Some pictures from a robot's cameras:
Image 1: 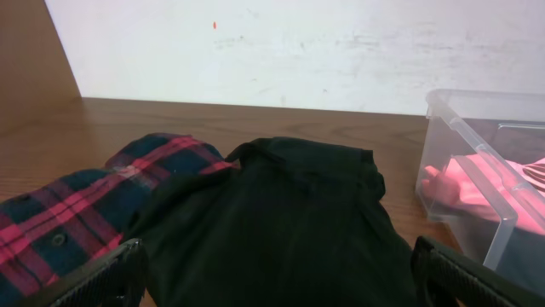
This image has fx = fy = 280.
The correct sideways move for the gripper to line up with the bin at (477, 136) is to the right.
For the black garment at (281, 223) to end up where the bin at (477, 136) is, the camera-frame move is 17.0 centimeters to the right, 8.2 centimeters up and 2.7 centimeters back.
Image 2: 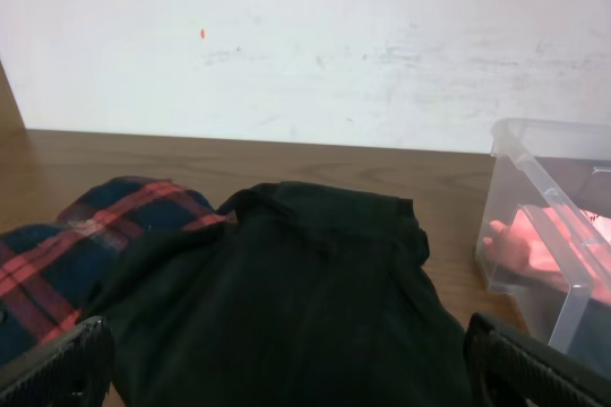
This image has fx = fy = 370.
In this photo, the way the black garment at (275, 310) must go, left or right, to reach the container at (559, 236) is right.
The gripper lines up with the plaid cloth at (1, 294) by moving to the left.
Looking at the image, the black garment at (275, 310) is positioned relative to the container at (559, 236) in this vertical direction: down.
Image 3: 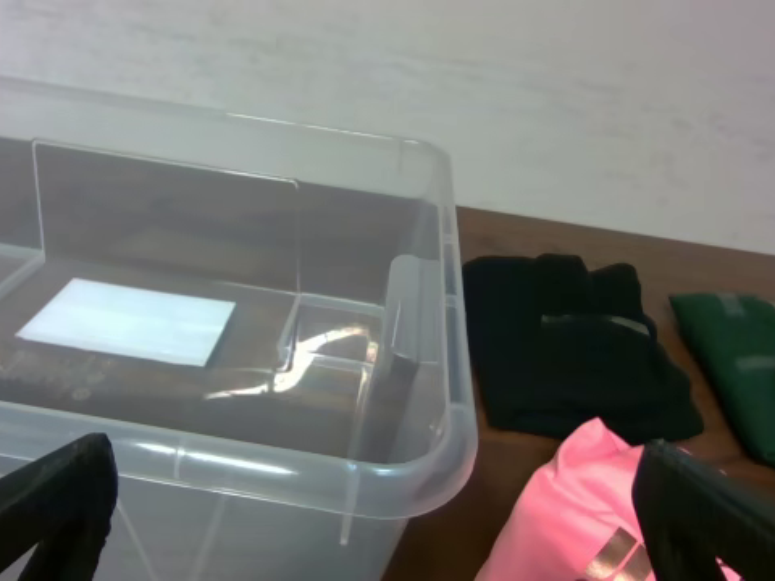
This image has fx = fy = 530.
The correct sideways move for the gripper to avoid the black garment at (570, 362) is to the left.
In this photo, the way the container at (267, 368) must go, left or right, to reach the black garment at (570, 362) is right.
